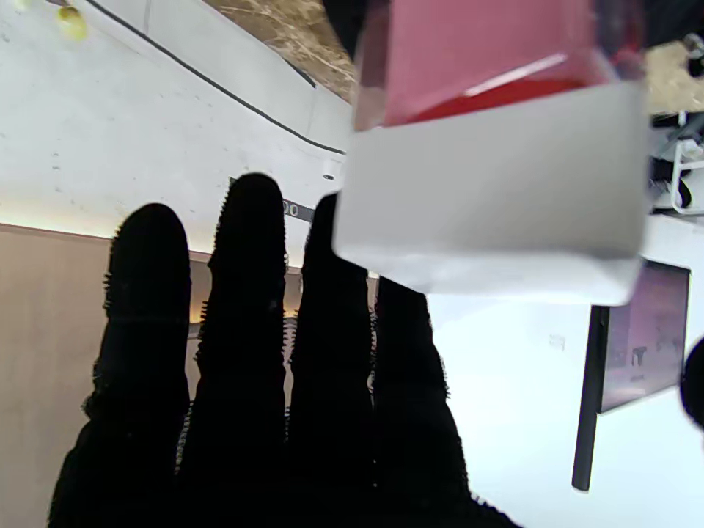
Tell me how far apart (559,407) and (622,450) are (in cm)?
30.0

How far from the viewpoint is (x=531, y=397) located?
2.182 m

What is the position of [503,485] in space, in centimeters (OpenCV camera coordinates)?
(81.7, 120.1, 223.6)

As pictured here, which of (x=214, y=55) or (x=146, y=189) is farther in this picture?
(x=214, y=55)

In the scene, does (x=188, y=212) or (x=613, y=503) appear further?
(x=613, y=503)

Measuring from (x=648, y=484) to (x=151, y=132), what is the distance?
227.5 centimetres

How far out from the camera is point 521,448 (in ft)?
7.212

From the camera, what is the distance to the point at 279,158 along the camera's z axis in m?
0.921

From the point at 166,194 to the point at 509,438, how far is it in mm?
2225

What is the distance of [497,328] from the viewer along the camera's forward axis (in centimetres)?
224.7

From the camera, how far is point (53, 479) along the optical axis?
1.558ft

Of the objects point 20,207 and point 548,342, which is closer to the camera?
point 20,207

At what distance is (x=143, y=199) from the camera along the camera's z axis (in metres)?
0.601

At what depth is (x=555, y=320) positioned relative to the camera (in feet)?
7.030

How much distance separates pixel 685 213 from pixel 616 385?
4.021 ft

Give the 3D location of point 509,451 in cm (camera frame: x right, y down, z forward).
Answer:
(84.3, 101.1, 222.5)

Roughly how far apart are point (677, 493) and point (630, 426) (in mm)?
278

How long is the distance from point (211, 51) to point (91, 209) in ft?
1.291

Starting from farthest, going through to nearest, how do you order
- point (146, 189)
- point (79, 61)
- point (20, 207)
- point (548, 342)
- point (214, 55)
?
point (548, 342) → point (214, 55) → point (146, 189) → point (79, 61) → point (20, 207)

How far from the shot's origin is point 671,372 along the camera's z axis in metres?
0.928

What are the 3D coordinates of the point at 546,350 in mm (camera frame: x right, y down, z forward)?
(1005, 447, 2156)

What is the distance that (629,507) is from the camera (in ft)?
6.043

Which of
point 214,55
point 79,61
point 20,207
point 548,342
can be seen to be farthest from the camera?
point 548,342
